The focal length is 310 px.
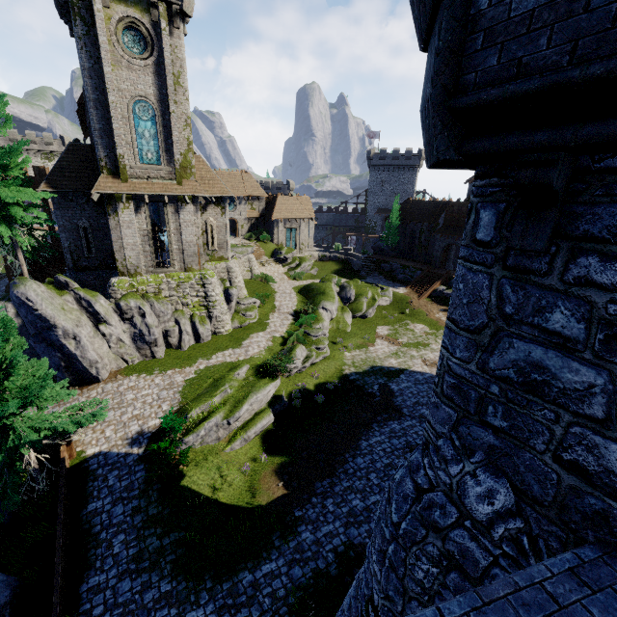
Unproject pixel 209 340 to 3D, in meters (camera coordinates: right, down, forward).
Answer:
(-7.79, 2.55, 24.31)

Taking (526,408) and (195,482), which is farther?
(195,482)

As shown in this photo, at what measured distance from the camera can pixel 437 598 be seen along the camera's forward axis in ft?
13.3

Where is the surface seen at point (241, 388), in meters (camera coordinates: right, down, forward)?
(-4.02, 4.83, 18.52)

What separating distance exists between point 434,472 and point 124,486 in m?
14.9

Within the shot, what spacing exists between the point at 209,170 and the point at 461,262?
1067 inches

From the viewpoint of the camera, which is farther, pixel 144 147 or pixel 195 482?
pixel 144 147

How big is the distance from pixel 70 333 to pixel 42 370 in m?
6.26

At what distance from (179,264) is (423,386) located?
20.7 meters

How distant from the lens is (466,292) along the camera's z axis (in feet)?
12.3

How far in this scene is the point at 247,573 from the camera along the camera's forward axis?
11750mm

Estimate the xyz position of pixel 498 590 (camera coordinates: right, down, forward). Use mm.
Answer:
(1590, 2355, 2576)

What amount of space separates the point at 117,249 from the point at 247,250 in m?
16.7

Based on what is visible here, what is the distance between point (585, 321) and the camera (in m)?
2.81

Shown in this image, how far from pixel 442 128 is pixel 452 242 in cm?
4295

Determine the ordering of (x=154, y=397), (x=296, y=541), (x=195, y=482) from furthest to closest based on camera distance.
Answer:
(x=154, y=397), (x=195, y=482), (x=296, y=541)

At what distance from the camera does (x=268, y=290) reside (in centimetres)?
3481

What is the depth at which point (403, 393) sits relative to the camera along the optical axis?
22.4 metres

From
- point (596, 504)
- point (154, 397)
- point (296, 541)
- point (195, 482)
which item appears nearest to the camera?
point (596, 504)

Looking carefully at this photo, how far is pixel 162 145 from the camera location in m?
20.7

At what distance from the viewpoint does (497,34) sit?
8.59 ft

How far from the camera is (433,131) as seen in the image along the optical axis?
315 centimetres

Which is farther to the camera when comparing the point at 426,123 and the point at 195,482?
the point at 195,482
